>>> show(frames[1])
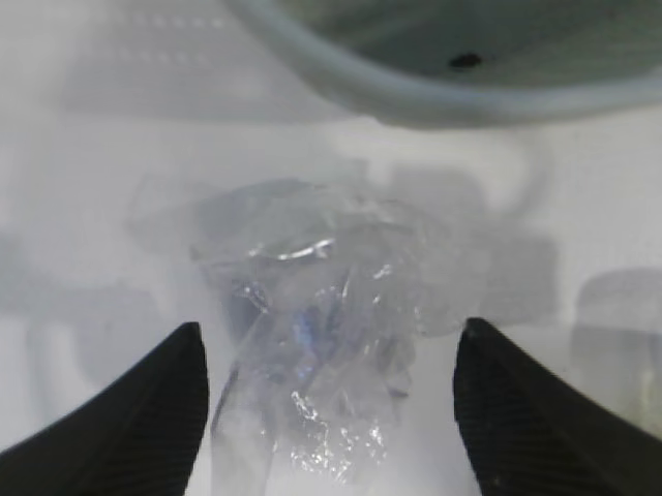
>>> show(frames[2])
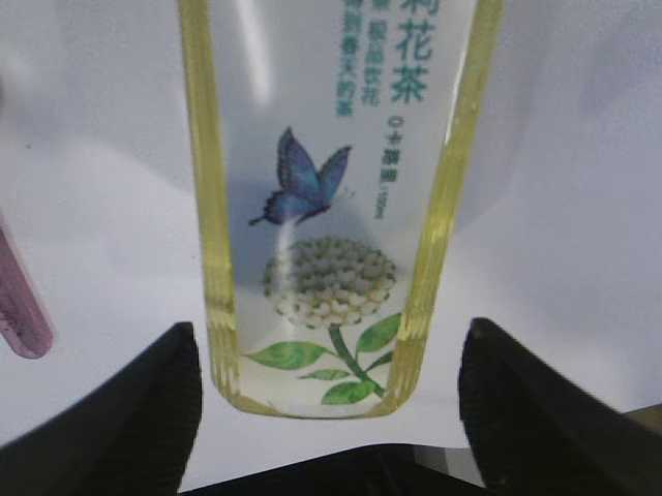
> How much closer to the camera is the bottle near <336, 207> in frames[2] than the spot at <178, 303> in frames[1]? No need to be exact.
4 centimeters
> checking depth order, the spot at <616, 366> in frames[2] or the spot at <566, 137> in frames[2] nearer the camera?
the spot at <566, 137> in frames[2]
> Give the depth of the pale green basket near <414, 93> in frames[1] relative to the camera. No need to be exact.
about 13 centimeters
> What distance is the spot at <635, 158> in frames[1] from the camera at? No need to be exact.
about 13 centimeters
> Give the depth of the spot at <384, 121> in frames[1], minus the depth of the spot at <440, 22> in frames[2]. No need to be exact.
5 centimeters
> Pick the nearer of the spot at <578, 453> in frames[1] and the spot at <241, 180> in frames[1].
the spot at <578, 453> in frames[1]
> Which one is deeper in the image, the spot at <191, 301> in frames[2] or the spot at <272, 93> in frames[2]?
the spot at <191, 301> in frames[2]
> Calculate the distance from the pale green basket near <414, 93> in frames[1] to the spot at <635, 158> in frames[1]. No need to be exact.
about 6 centimeters
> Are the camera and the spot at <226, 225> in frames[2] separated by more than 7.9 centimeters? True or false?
true
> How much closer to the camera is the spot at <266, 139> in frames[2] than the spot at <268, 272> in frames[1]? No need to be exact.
4 centimeters
